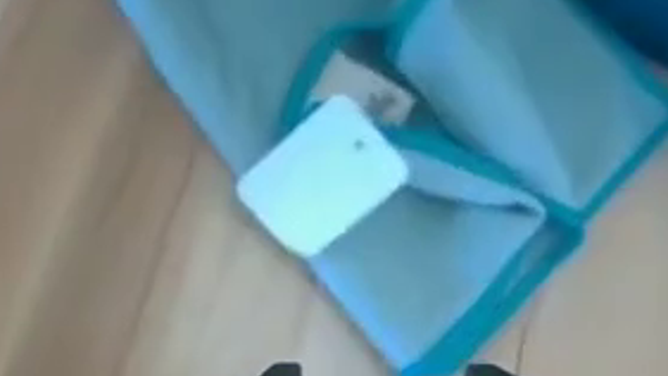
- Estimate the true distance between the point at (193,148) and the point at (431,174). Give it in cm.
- Best guess: 8.4 centimetres.
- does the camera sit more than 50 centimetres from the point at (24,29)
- no
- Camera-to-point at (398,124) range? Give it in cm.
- Somewhere near 29.1 centimetres.
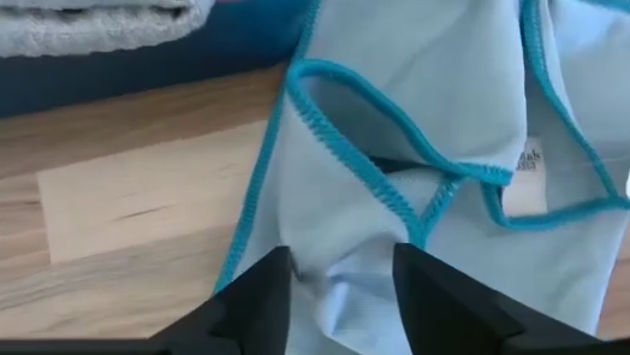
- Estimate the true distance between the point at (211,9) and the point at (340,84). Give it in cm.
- Best guess: 4.7 centimetres.
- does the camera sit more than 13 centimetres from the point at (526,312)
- no
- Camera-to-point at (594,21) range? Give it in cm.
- Somewhere near 17.2 centimetres.
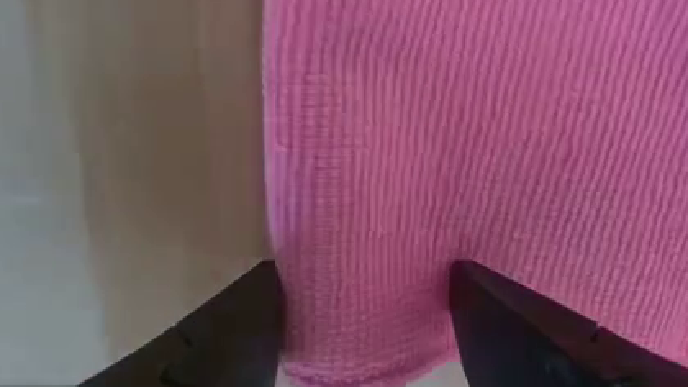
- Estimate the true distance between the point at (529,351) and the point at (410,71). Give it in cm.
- Best guess: 5.1 centimetres.
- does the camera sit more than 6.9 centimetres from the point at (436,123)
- yes
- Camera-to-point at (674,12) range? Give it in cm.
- Somewhere near 10.0 centimetres.
